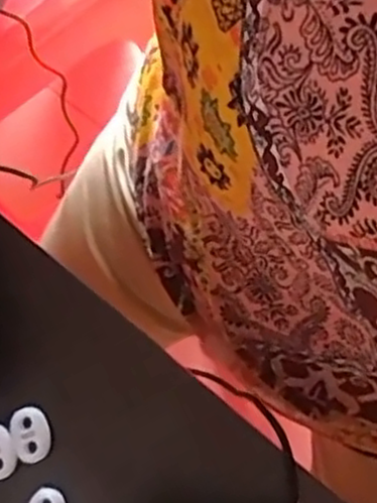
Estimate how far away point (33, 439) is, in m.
0.302
